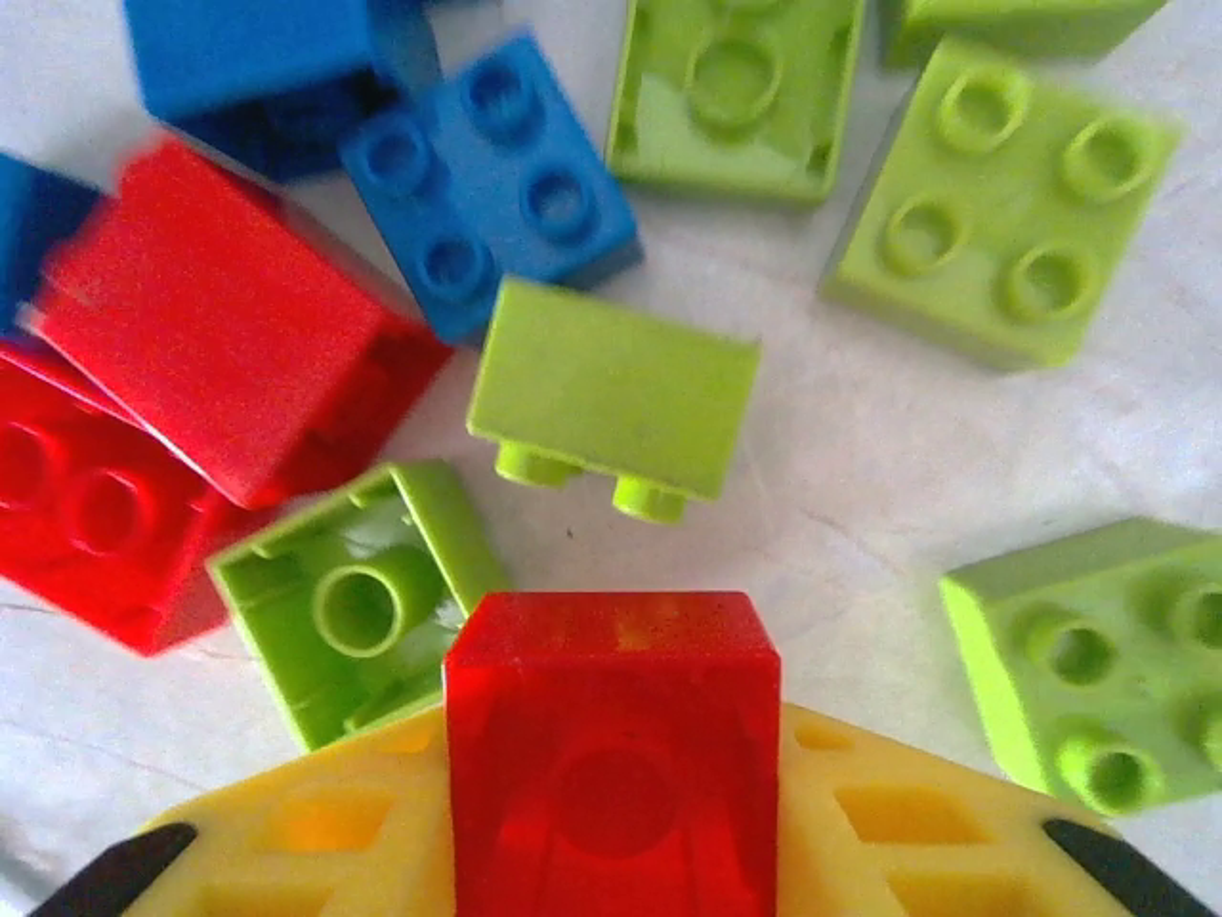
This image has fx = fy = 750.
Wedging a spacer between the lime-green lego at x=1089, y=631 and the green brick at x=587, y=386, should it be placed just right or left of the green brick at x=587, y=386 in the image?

Right.

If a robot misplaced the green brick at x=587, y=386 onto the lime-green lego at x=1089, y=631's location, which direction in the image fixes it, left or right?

Left.

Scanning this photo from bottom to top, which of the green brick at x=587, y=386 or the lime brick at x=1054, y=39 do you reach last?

The lime brick.

